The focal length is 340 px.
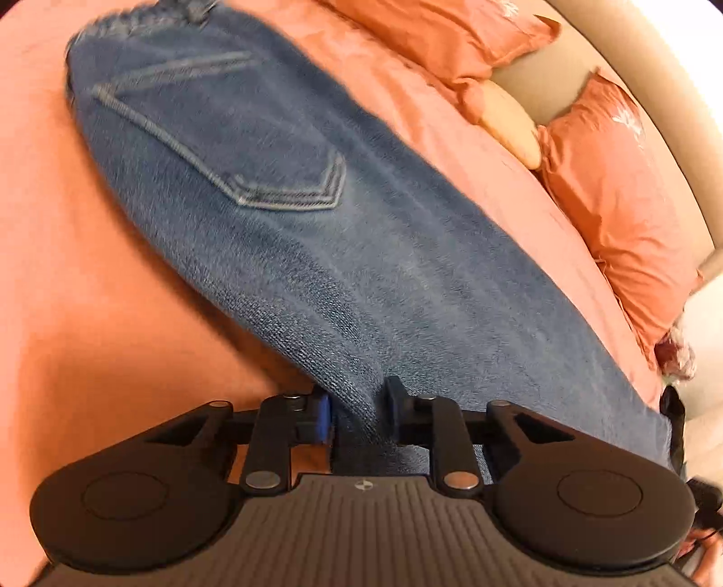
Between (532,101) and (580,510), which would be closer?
(580,510)

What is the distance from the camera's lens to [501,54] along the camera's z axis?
52.6 cm

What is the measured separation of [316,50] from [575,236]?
59.8cm

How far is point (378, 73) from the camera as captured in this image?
0.42m

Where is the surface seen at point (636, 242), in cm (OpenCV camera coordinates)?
(64.2, -14.3, 58.9)

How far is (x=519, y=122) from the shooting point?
1.915 feet

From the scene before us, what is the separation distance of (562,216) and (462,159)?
33.0 centimetres

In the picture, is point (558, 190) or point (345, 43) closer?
point (345, 43)

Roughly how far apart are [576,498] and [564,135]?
79.7 cm

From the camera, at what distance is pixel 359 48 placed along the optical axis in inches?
17.73

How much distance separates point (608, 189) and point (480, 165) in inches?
15.17

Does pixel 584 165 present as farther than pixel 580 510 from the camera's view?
Yes

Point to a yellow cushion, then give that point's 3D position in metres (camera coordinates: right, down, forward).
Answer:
[511,127], at (0.302, -0.360, 0.572)

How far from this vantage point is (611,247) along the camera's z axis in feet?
2.00

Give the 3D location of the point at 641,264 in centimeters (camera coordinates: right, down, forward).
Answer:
(67.1, -9.4, 60.5)

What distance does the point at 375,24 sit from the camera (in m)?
0.50

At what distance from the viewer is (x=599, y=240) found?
0.61m

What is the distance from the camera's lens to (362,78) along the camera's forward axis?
38.3cm
